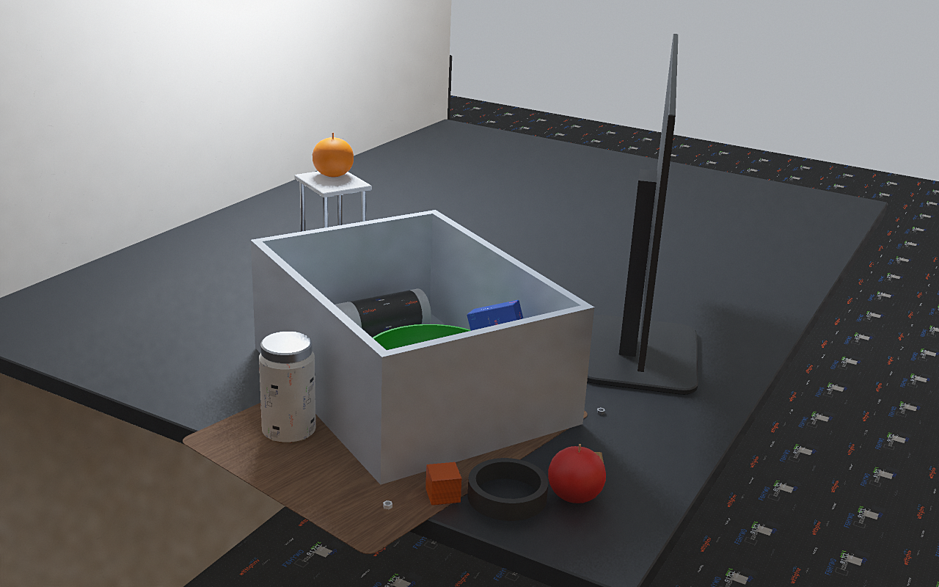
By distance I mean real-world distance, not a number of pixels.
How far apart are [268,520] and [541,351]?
1399 mm

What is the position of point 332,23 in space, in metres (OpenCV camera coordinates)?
(-0.293, -0.577, 2.292)

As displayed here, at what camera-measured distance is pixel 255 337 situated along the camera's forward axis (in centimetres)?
156.4

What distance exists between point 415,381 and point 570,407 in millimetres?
251

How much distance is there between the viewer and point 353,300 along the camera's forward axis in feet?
5.316

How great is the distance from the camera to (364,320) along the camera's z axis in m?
1.546

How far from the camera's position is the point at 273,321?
1.483 metres

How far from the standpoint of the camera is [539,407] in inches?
53.53

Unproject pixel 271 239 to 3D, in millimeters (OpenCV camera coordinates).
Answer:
(-280, -76, 1509)

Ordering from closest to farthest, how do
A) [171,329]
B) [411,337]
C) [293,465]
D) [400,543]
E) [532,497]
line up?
[532,497] → [293,465] → [411,337] → [171,329] → [400,543]

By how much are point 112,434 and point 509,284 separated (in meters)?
0.923

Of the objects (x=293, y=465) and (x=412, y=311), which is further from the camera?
(x=412, y=311)

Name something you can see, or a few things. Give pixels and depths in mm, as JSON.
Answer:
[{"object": "cube", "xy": [443, 483], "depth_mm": 1223}]

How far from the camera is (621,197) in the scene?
89.98 inches

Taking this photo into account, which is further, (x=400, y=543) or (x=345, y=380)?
(x=400, y=543)

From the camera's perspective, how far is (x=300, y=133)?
7.486ft

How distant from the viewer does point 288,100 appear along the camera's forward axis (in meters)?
2.221

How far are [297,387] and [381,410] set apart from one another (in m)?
0.136
